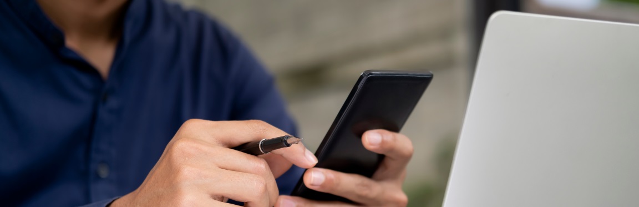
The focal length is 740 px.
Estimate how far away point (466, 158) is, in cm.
57.2
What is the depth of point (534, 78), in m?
0.567
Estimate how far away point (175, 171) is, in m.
0.571
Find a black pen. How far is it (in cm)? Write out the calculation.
Location: (267, 145)
Endpoints: (233, 149), (301, 139)
Size in the image = √((301 − 233)² + (149 − 139)²) = 69 px
Physical size ≈ 5.4 cm
Distance = focal length × physical size ÷ size in the image = 740 × 5.4 ÷ 69 = 57.9 cm
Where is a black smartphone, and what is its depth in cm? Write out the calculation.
Location: (363, 117)
Endpoints: (305, 197), (409, 71)
Size in the image = √((409 − 305)² + (197 − 71)²) = 163 px
Physical size ≈ 14.3 cm
Distance = focal length × physical size ÷ size in the image = 740 × 14.3 ÷ 163 = 64.9 cm
